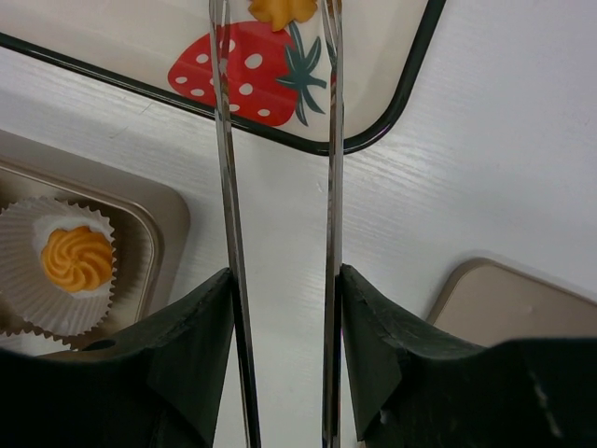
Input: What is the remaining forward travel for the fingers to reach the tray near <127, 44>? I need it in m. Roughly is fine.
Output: 0.12m
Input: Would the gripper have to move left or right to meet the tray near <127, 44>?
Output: left
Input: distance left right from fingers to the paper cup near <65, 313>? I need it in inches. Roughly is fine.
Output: left by 5in
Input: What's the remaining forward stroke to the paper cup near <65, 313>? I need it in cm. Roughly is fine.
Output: 2cm
